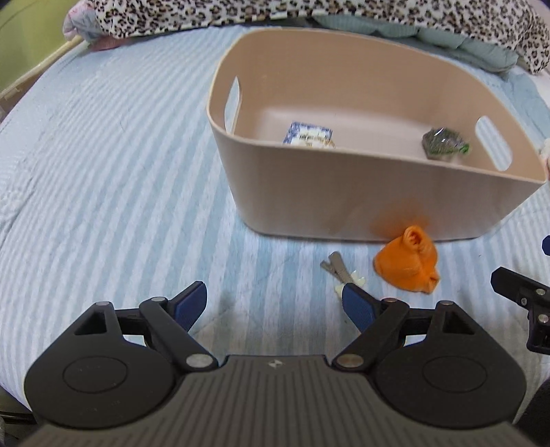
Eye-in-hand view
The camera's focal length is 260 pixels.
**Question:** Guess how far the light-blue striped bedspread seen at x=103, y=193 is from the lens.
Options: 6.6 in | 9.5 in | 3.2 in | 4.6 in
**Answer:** 9.5 in

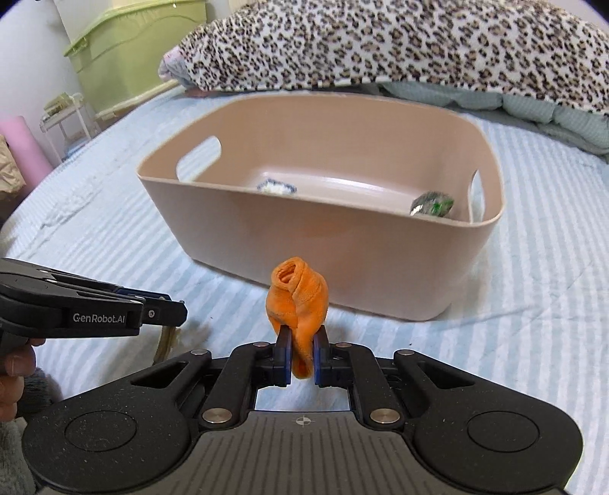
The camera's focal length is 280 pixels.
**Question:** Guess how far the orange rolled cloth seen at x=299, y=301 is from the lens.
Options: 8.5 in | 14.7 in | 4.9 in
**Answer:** 4.9 in

